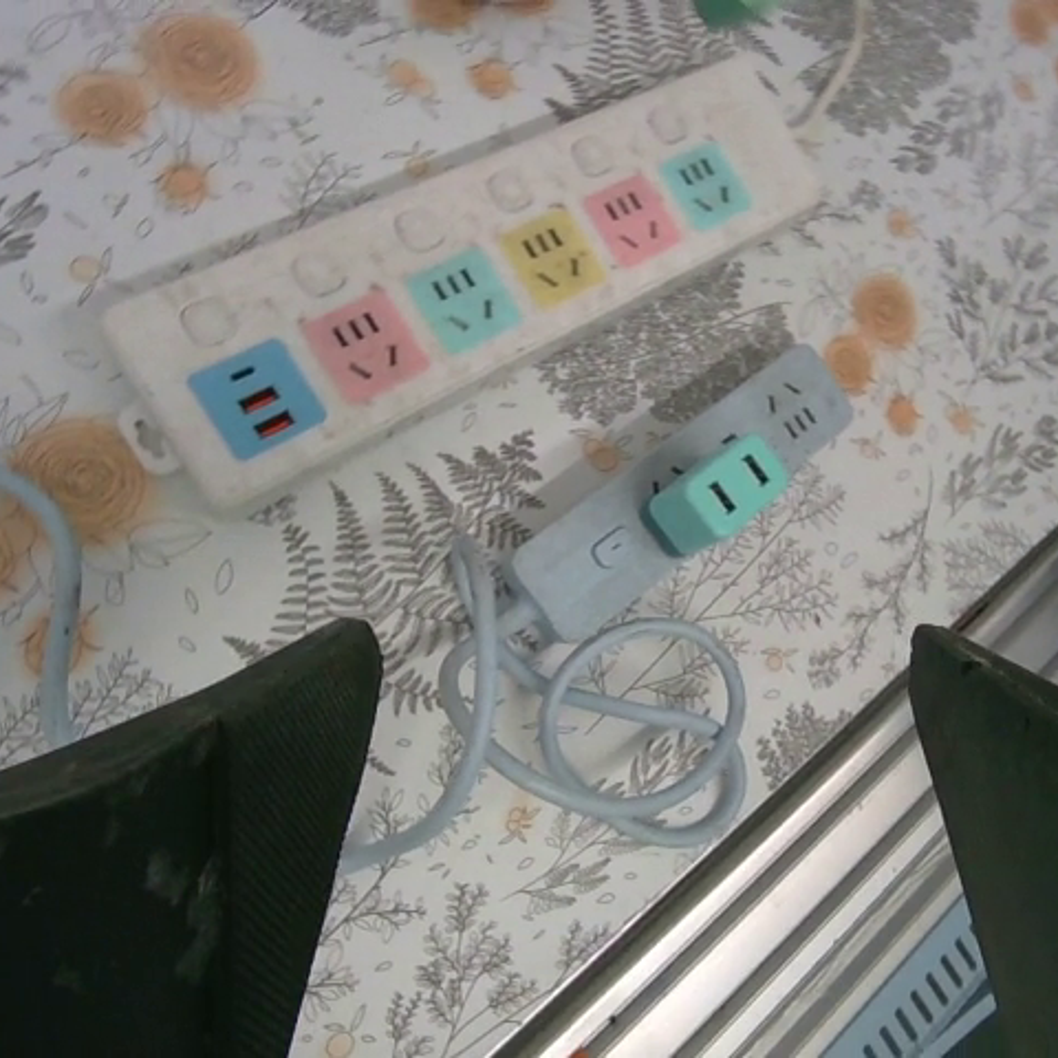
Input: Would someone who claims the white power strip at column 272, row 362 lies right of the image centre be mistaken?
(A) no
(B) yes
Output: (B) yes
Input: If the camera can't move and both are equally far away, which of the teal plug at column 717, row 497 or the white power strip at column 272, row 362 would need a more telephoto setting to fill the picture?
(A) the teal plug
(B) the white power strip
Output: (A) the teal plug
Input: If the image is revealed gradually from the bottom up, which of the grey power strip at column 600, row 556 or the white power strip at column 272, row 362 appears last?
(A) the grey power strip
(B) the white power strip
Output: (B) the white power strip
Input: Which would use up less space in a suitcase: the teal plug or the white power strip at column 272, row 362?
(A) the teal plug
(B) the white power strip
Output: (A) the teal plug
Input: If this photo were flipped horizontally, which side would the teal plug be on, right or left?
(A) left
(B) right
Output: (A) left
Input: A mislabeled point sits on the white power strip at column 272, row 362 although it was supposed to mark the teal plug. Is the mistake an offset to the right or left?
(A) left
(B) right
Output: (A) left
